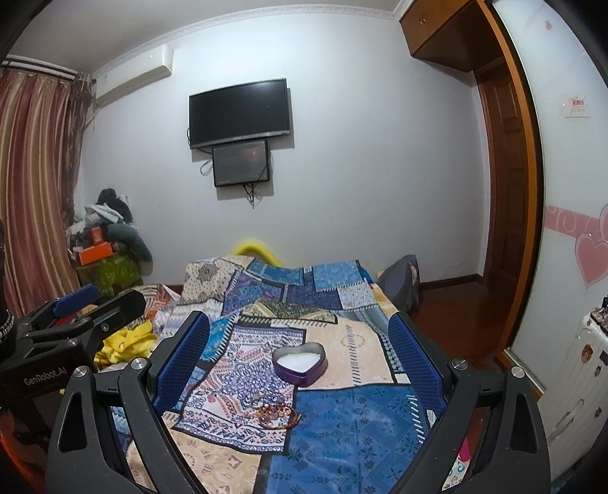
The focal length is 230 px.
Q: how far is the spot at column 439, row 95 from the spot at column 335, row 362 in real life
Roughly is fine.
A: 2.1 metres
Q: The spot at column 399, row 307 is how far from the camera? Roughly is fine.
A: 1.5 metres
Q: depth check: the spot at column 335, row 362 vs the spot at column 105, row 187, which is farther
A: the spot at column 105, row 187
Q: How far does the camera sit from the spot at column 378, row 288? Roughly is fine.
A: 0.9 metres
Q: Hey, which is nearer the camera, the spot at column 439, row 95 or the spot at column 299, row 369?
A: the spot at column 299, row 369
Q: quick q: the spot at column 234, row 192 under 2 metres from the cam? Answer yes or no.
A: yes
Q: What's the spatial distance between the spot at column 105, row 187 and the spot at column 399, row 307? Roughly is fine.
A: 2.6 metres
